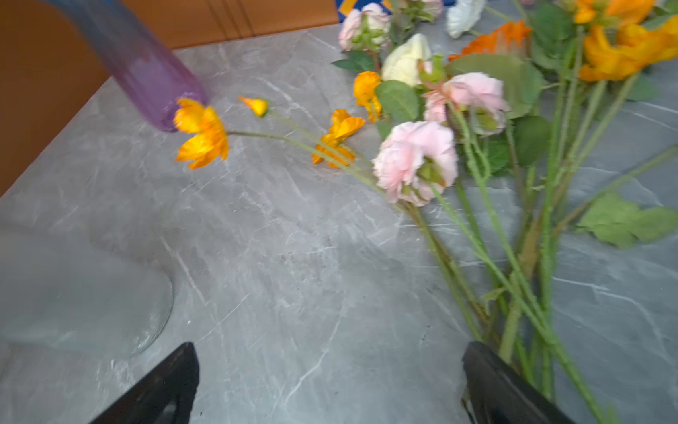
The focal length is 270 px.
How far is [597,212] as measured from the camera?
0.718ft

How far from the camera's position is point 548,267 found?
0.212m

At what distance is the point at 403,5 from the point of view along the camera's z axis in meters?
0.370

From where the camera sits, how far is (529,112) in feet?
0.887

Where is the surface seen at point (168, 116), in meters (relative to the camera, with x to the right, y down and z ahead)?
(-0.279, -0.146, 0.428)

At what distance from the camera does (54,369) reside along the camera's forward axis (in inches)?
11.34

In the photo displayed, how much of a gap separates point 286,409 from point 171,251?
8.63 inches

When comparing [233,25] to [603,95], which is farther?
[233,25]

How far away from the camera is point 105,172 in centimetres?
44.0

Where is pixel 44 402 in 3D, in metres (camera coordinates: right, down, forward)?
(-0.299, 0.181, 0.273)

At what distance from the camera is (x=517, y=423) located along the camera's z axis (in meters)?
0.073

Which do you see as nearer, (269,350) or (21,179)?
(269,350)

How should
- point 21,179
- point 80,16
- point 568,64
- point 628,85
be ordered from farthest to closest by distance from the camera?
point 21,179, point 80,16, point 568,64, point 628,85

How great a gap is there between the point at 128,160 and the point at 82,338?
31.9cm

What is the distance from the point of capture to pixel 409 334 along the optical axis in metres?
0.224

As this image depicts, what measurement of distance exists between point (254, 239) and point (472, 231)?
224mm

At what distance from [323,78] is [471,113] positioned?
0.813 feet

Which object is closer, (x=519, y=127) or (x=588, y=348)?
(x=588, y=348)

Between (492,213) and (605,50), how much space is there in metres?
0.167

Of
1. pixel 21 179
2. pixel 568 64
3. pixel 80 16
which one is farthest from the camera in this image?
pixel 21 179

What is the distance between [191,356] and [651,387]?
26.7 centimetres

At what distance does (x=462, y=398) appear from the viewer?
0.199 m

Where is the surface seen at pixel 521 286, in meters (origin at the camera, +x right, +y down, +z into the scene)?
(0.131, 0.050, 0.200)
